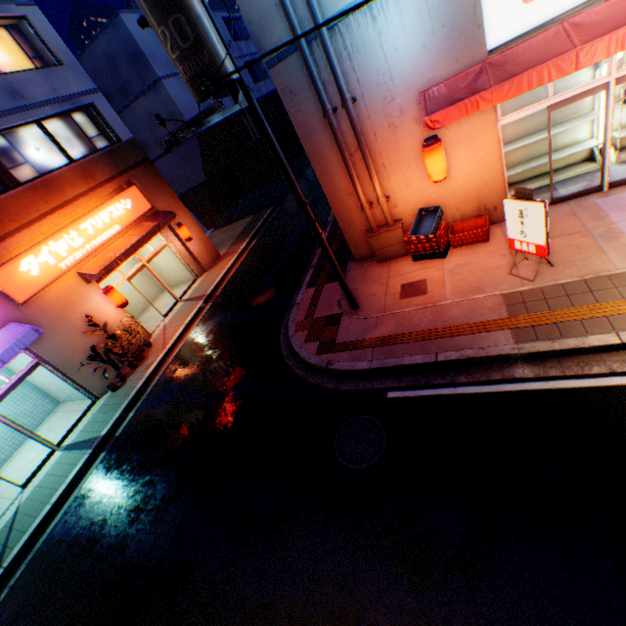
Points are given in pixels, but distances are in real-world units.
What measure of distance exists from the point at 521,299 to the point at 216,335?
9.49 metres

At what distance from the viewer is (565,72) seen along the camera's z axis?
219 inches

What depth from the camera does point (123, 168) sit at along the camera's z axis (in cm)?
1380

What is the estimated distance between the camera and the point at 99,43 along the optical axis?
16.9 meters

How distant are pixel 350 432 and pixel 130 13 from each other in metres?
23.2

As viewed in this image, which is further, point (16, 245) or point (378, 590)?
point (16, 245)

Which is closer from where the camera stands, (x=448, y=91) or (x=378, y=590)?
(x=378, y=590)

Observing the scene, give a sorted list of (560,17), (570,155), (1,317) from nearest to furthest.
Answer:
1. (560,17)
2. (570,155)
3. (1,317)

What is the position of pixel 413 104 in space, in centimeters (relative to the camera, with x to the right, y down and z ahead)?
(230, -480, 719)

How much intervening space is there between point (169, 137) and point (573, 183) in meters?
9.81

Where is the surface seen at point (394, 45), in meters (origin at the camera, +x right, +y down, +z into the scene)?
(1.72, -5.63, 6.59)

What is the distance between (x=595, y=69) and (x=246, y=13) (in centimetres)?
817

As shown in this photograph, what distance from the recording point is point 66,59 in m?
12.5

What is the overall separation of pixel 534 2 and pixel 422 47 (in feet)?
6.64

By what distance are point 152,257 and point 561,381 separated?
51.1 feet

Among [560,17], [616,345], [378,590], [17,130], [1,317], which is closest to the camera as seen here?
[378,590]

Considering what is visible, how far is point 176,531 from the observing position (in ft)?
20.6

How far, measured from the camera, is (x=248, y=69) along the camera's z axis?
90.3 ft

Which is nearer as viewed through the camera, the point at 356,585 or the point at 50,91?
the point at 356,585

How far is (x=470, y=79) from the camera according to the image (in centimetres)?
641

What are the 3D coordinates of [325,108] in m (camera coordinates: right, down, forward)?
(0.29, -4.80, 7.33)

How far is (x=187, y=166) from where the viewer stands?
20578 mm

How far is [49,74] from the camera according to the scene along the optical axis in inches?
466
